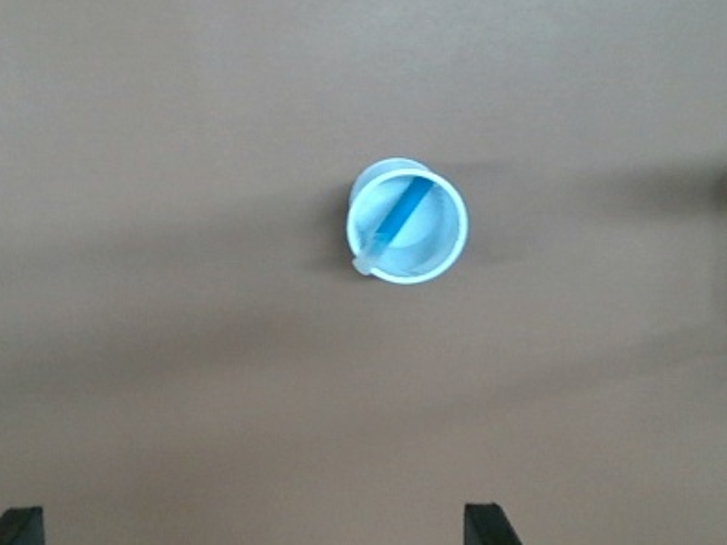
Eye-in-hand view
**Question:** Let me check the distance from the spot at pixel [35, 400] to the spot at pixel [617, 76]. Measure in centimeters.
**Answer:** 62

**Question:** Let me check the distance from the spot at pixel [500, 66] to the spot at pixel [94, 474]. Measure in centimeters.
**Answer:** 55

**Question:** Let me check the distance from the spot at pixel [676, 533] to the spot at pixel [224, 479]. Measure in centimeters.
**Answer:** 45

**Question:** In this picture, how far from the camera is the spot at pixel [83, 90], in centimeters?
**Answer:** 61

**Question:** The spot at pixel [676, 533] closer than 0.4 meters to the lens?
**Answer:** No.

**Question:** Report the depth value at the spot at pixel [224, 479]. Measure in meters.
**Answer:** 0.70

